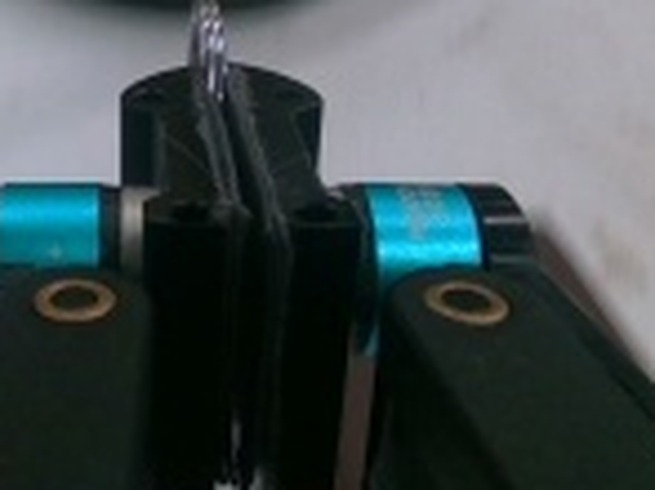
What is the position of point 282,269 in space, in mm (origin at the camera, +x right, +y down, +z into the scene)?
(-4, 2, 84)

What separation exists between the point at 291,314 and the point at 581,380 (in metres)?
0.024

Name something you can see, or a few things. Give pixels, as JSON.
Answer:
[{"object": "ring", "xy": [207, 28]}]

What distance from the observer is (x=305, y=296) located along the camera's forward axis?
8.4 centimetres

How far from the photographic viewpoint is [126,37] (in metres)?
0.291

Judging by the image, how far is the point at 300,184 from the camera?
0.291 ft

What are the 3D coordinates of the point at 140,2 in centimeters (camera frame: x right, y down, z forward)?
(-5.9, -7.7, 29.6)

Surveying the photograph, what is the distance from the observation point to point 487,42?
0.345 m

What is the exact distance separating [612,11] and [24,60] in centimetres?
22.6

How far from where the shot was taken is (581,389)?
0.070m

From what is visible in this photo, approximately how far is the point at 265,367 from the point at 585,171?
241mm

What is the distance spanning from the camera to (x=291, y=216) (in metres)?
0.084

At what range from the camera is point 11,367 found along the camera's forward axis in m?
0.065

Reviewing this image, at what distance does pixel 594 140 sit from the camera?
325mm

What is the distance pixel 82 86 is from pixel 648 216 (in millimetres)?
170
